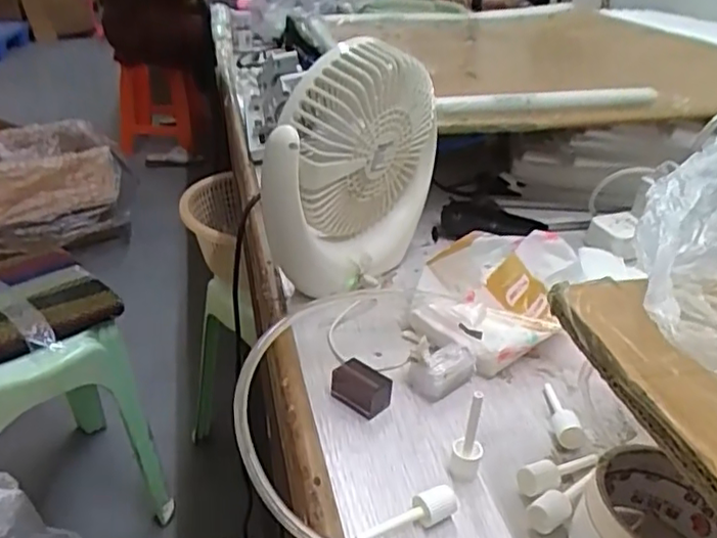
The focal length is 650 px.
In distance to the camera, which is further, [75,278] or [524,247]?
[75,278]

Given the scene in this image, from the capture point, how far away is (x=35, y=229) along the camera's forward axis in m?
1.907

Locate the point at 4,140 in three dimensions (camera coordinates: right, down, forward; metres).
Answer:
(-1.154, -0.419, 2.107)

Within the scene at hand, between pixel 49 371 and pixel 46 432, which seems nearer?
pixel 49 371

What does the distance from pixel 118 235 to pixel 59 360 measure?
1.239m

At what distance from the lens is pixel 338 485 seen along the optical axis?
40.5cm

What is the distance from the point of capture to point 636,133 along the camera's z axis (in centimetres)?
80.2

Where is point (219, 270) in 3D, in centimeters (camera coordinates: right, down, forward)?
(-23.8, 0.3, 110.4)

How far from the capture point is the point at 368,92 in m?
0.530

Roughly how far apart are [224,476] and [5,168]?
122.4 centimetres

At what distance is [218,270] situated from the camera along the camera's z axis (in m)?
1.104

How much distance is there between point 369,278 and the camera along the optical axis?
587 mm

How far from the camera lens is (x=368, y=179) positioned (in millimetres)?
551

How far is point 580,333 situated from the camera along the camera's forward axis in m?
0.327

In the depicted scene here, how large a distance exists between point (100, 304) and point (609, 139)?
2.563 ft

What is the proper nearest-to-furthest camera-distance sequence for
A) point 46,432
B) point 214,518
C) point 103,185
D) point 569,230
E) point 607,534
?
point 607,534 < point 569,230 < point 214,518 < point 46,432 < point 103,185

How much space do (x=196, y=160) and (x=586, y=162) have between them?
86.15 inches

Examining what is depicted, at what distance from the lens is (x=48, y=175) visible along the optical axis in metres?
2.007

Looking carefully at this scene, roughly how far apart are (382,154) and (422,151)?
0.230 feet

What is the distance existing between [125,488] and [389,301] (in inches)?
42.83

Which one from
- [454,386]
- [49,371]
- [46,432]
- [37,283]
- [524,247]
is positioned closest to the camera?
[454,386]

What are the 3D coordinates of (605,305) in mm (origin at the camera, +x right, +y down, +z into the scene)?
(130, 19, 341)

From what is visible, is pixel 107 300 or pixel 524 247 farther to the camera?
pixel 107 300
